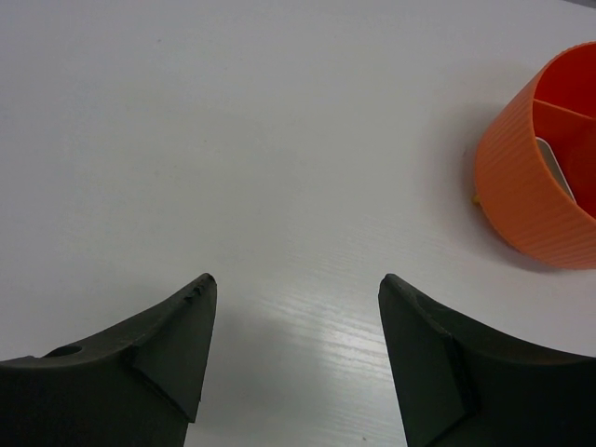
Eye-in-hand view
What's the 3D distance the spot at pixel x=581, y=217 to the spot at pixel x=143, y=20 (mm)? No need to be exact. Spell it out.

three hundred eighty-seven millimetres

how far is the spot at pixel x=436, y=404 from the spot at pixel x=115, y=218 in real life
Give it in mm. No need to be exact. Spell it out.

two hundred sixty-nine millimetres

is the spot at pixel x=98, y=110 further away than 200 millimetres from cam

yes

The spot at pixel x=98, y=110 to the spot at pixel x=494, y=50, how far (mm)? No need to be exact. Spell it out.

three hundred seventy-seven millimetres

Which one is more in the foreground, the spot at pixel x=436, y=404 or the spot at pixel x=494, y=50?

the spot at pixel x=436, y=404

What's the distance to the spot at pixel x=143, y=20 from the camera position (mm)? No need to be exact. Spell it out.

three hundred forty-one millimetres

